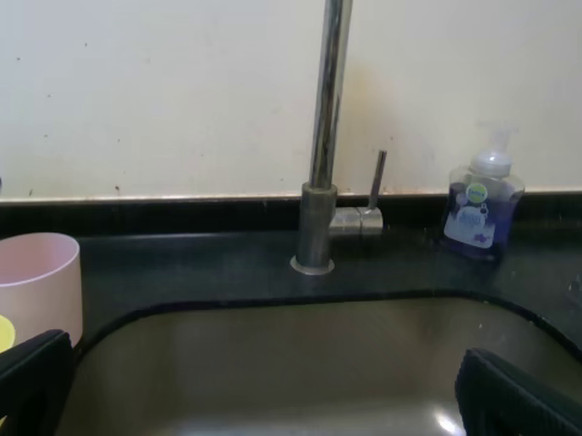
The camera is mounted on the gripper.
faucet (x, y): (327, 145)
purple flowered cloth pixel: Not in frame.
the soap bottle camera depth (m): 0.469
the pink cup camera distance (m): 0.258
